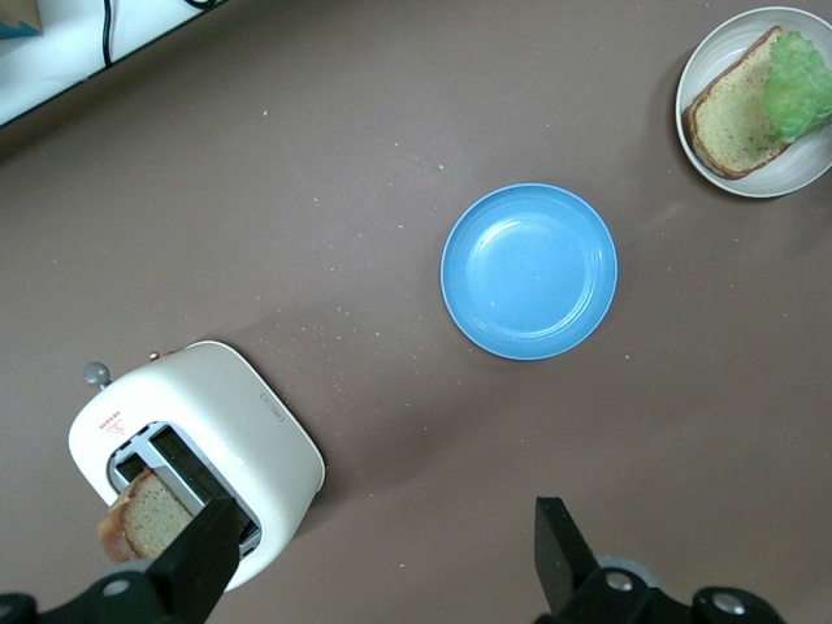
remaining TCP advance to the toaster located at (267, 436)? [inches]
=> Roughly 13.7 inches.
The toaster located at (267, 436), left or right of the fingertips, and how much? [inches]
=> Left 5.8 inches.
